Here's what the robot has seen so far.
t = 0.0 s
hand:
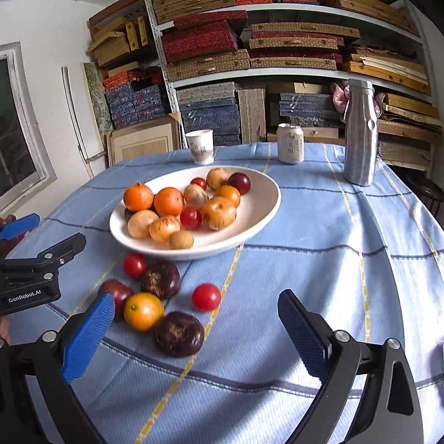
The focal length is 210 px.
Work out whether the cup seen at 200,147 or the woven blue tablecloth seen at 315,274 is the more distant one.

Looking at the cup seen at 200,147 and the woven blue tablecloth seen at 315,274, the one further back is the cup.

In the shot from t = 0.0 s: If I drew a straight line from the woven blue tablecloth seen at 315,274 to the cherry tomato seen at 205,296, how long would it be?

Measured point to point, the woven blue tablecloth seen at 315,274 and the cherry tomato seen at 205,296 are 11.8 cm apart.

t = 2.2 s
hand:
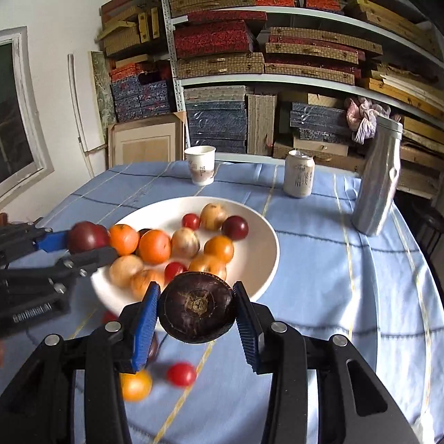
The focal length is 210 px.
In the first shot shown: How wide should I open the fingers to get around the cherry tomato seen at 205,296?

Side to side, the width of the cherry tomato seen at 205,296 is about 2.7 cm.

